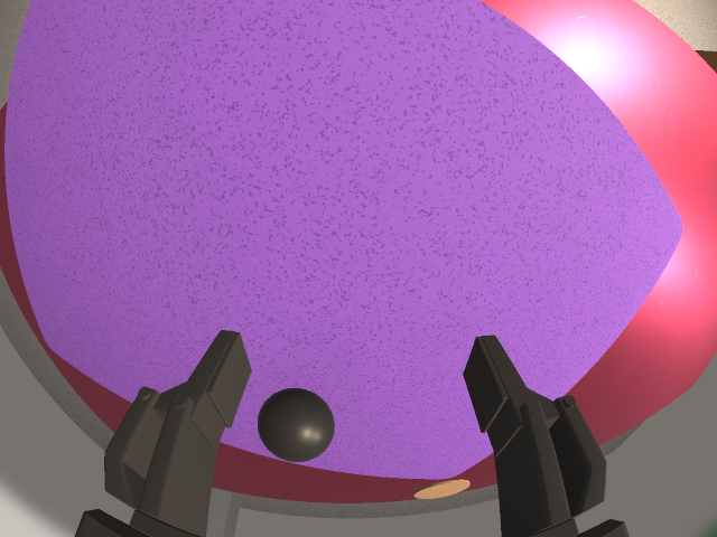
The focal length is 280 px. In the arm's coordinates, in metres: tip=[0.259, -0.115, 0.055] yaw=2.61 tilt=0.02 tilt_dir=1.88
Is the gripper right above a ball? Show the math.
Ball: pixel (296, 424)
Spot straight below the gripper: (357, 284)
Offset right in the image ≈ -0.038 m
Offset up in the image ≈ -0.081 m
Image right, in the arm's axes = (cos(yaw), sin(yaw)) = (cos(2.61), sin(2.61)) = (-0.862, 0.507)
Image up, in the arm's axes = (-sin(yaw), cos(yaw)) = (-0.507, -0.862)
Move = offset right * image right + offset up * image up = -0.038 * (-0.862, 0.507) + (-0.081) * (-0.507, -0.862) = (0.074, 0.051) m
New position = tip + move = (0.259, -0.115) + (0.074, 0.051) = (0.333, -0.064) m
Distance to move = sqrt(0.074^2 + 0.051^2) = 0.090 m
Lined up (within 0.02 m)? 0.090 >= 0.02, so no
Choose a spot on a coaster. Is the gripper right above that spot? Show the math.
Coaster: pixel (441, 489)
Spot straight below the gripper: (357, 284)
Offset right in the image ≈ 0.139 m
Offset up in the image ≈ -0.393 m
Image right, in the arm's axes = (cos(yaw), sin(yaw)) = (cos(2.61), sin(2.61)) = (-0.862, 0.507)
Image up, in the arm's axes = (-sin(yaw), cos(yaw)) = (-0.507, -0.862)
Move = offset right * image right + offset up * image up = 0.139 * (-0.862, 0.507) + (-0.393) * (-0.507, -0.862) = (0.079, 0.409) m
New position = tip + move = (0.259, -0.115) + (0.079, 0.409) = (0.338, 0.294) m
Distance to move = sqrt(0.079^2 + 0.409^2) = 0.417 m
Lined up (within 0.02 m)? 0.417 >= 0.02, so no
